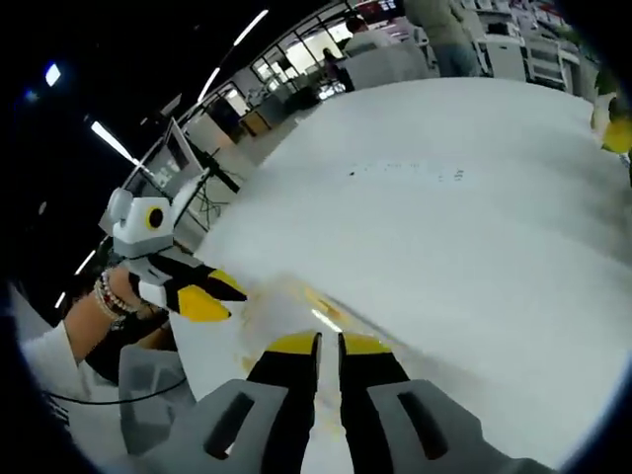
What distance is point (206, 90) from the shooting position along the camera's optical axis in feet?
13.568

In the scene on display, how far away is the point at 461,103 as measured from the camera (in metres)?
0.374

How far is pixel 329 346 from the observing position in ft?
0.771

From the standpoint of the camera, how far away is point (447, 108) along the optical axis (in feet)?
1.275

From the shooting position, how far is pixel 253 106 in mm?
4693

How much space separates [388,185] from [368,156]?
12.0cm

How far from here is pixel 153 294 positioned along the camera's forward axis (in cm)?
14.1

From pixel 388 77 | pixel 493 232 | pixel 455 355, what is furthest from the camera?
pixel 388 77

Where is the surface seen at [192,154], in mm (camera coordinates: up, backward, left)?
(308, -594, 474)

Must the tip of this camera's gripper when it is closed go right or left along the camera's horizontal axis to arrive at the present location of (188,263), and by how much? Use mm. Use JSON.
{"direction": "left", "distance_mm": 168}

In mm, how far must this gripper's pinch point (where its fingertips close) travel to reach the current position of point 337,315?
134

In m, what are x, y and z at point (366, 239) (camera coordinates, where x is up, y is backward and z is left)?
(0.001, -0.300, -0.062)

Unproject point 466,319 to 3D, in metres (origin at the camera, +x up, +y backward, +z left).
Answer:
(-0.082, -0.170, -0.148)

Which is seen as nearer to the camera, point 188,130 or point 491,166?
point 491,166

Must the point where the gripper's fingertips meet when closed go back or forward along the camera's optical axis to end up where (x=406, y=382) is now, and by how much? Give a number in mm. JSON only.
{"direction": "back", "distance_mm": 69}

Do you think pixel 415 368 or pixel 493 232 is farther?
pixel 493 232

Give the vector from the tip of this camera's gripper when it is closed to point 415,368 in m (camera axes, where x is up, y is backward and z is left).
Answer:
(-0.077, -0.043, -0.082)

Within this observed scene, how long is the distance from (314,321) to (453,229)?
22.1cm

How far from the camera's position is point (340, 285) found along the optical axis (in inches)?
10.99

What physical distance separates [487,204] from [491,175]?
0.066 metres

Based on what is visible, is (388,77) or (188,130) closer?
(388,77)

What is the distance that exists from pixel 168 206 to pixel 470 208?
389 millimetres

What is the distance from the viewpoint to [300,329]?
10.63 inches

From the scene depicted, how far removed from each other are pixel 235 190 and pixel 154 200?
77.9cm

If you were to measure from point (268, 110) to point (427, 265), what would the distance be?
5423 millimetres

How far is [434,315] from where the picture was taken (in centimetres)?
19.3

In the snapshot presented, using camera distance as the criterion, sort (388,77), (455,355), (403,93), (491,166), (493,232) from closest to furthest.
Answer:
1. (455,355)
2. (493,232)
3. (491,166)
4. (403,93)
5. (388,77)
